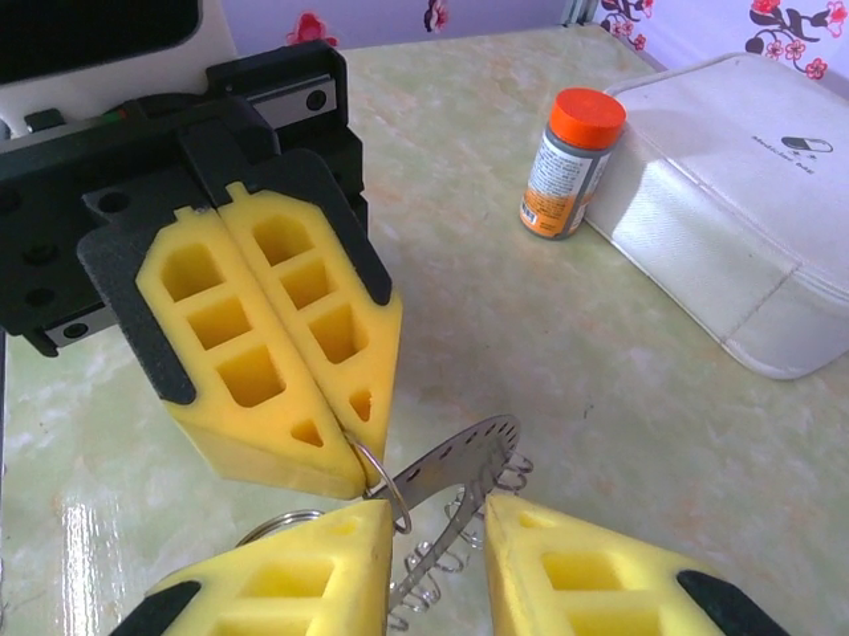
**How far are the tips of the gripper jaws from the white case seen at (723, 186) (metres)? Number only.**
0.356

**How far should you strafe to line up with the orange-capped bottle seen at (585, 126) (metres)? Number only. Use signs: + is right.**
0.106

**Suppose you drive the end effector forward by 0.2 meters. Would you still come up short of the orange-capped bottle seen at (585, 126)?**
yep

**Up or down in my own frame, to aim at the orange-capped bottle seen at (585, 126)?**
up

